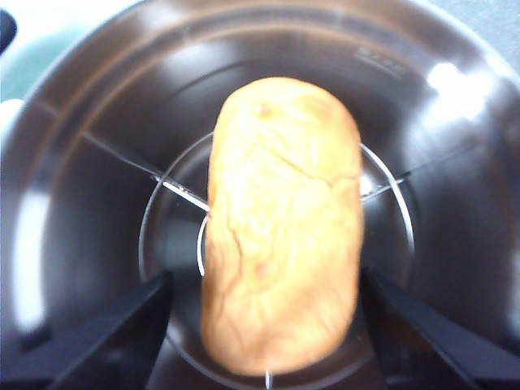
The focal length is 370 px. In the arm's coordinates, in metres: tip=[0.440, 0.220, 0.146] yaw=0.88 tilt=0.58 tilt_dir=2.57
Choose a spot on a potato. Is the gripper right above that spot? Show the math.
Potato: pixel (280, 223)
Spot straight below the gripper: (269, 281)
Offset right in the picture ≈ 0.004 m
Offset up in the picture ≈ 0.017 m
Picture right, in the arm's axes = (cos(yaw), sin(yaw)) = (cos(0.88), sin(0.88)) = (0.637, 0.771)
Picture up, in the arm's axes = (-sin(yaw), cos(yaw)) = (-0.771, 0.637)
Move = offset right × picture right + offset up × picture up = 0.004 × (0.637, 0.771) + 0.017 × (-0.771, 0.637) = (-0.011, 0.014) m
New position = tip + move = (0.440, 0.220) + (-0.011, 0.014) = (0.429, 0.234) m
Length of the move = √((-0.011)² + 0.014²) = 0.018 m
Lined up (within 0.02 m)? 0.018 < 0.02, so yes
